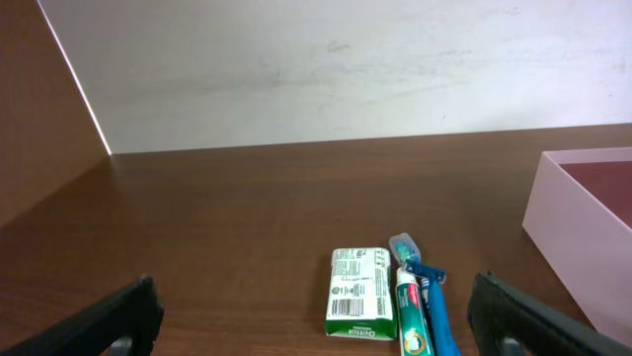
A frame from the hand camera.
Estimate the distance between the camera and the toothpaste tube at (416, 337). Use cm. 24.2 centimetres.
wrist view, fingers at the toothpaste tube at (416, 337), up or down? Down.
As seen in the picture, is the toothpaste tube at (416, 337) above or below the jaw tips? Below.
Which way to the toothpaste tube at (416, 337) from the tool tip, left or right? Right.
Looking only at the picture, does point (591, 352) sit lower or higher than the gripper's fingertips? Lower.
